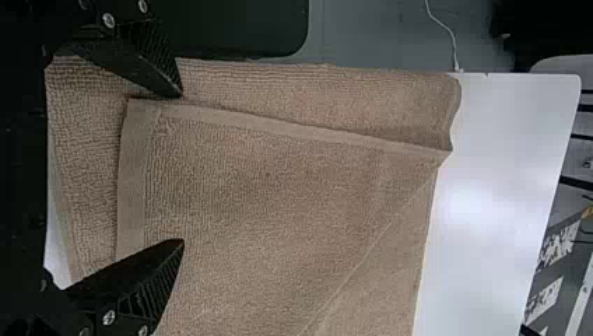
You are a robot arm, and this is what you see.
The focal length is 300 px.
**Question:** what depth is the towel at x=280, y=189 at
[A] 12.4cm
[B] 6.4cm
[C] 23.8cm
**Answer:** C

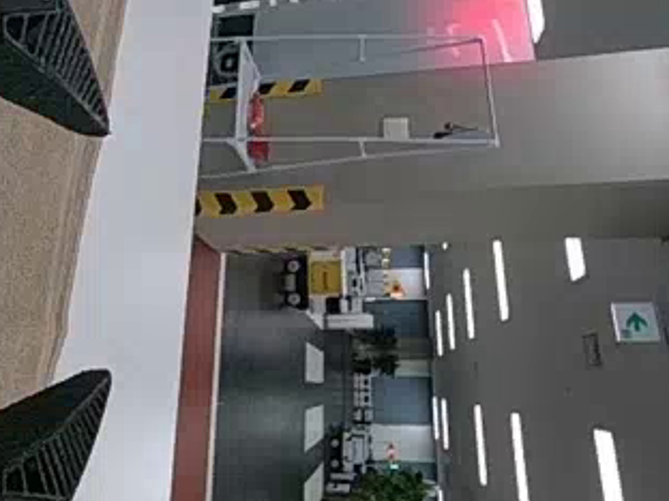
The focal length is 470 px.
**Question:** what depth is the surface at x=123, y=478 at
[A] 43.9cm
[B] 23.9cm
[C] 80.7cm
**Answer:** A

